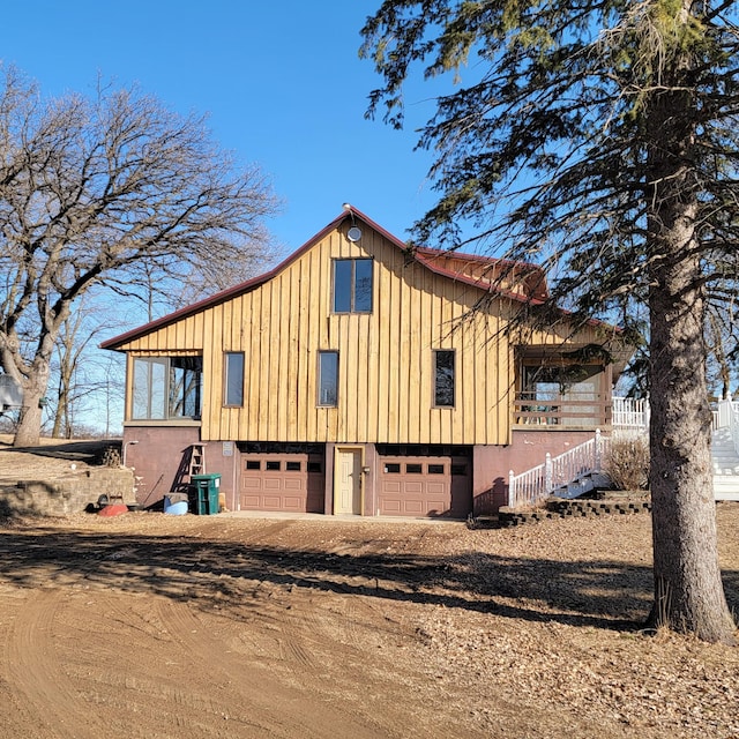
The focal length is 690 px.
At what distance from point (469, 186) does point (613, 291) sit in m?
2.36

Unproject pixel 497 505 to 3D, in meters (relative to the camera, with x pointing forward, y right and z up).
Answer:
(18.53, 3.43, -3.65)

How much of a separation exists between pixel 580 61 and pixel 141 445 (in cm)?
1717

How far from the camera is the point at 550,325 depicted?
25.6 ft

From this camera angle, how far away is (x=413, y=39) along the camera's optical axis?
858cm

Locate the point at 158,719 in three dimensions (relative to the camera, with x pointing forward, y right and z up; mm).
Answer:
(4719, -1444, -2402)

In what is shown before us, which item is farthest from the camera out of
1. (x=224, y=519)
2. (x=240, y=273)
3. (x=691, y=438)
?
(x=240, y=273)

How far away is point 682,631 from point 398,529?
1007 cm

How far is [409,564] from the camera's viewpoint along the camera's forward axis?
36.6 ft

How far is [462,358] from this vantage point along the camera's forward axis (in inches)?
753

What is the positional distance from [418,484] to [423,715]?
47.7ft

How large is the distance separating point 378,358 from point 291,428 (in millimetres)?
3256

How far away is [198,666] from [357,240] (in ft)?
51.1

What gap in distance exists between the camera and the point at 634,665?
5961 millimetres

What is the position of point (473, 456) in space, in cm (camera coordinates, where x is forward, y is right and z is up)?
(1883, 286, -238)

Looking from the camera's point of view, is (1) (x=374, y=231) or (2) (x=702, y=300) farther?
(1) (x=374, y=231)

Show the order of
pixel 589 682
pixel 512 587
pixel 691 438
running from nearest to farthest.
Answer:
pixel 589 682 < pixel 691 438 < pixel 512 587

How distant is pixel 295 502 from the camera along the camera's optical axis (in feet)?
65.8

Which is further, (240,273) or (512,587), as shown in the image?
(240,273)

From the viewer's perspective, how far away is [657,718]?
490cm

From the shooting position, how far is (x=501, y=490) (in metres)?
18.6

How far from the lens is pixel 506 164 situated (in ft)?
27.3
